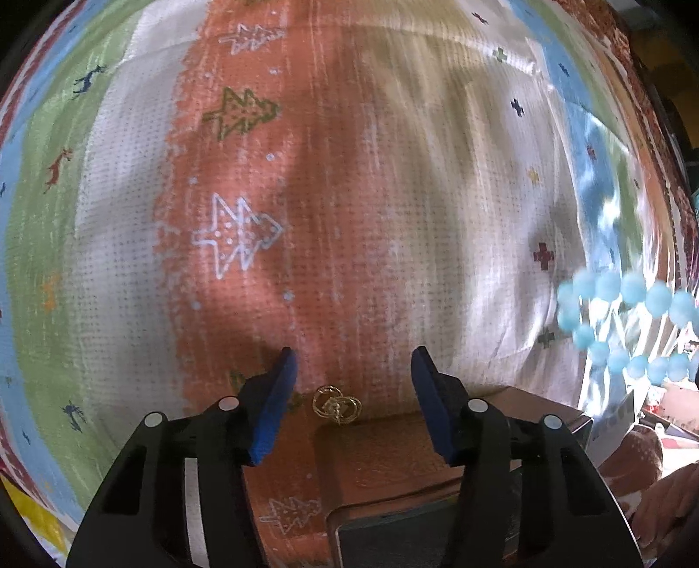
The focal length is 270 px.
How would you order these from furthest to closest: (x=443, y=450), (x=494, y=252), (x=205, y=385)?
(x=494, y=252) > (x=205, y=385) > (x=443, y=450)

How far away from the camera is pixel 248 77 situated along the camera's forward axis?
4.23 inches

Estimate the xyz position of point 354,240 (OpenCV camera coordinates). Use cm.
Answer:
(0.0, -2.3, 12.6)

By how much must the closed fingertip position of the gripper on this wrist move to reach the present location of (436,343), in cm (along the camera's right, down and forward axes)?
(4.5, -0.5, 0.8)

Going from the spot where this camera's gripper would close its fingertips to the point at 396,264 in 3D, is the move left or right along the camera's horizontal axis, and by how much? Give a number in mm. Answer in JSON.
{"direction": "right", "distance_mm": 21}

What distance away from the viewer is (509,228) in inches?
5.82

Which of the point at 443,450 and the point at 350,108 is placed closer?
the point at 443,450

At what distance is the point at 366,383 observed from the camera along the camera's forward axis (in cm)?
13.3

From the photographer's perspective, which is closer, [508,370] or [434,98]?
[434,98]

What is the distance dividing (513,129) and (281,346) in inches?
8.16

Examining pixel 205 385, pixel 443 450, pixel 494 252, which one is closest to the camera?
pixel 443 450

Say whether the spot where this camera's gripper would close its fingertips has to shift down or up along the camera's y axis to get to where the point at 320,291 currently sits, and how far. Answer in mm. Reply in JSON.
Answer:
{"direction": "up", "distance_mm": 34}

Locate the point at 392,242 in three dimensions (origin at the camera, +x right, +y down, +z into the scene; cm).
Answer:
(1.9, -2.3, 13.0)

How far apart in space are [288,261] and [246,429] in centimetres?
7.6

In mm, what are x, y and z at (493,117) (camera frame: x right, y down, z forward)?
(96, -118, 139)

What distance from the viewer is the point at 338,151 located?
0.398 feet

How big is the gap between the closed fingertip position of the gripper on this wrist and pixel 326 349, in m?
0.014

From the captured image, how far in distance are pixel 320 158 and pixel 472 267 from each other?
0.099 metres

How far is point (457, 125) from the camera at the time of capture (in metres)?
0.134

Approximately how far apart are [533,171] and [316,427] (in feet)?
0.720

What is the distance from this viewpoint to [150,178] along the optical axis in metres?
0.099

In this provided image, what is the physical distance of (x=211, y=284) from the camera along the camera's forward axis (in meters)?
0.111

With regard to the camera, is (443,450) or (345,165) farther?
(345,165)

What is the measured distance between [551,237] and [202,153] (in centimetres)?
22.9

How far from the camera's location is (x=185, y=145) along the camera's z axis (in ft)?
0.340

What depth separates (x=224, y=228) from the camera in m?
0.112

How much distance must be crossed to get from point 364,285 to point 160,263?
0.331ft
